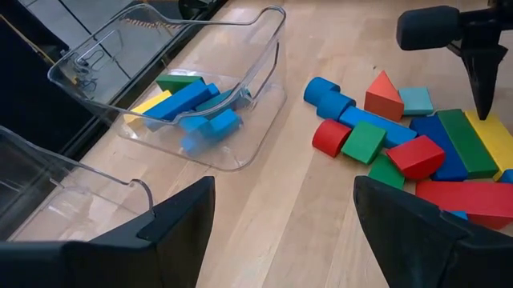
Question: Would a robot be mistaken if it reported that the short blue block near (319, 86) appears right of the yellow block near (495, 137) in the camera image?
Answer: yes

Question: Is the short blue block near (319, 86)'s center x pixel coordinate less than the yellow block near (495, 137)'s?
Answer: yes

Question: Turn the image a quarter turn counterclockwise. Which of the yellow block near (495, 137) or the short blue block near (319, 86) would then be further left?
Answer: the short blue block

